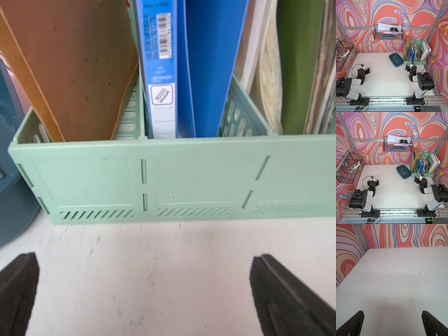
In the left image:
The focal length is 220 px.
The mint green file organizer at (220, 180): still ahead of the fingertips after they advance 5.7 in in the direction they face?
No
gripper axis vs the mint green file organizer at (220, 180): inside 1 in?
No
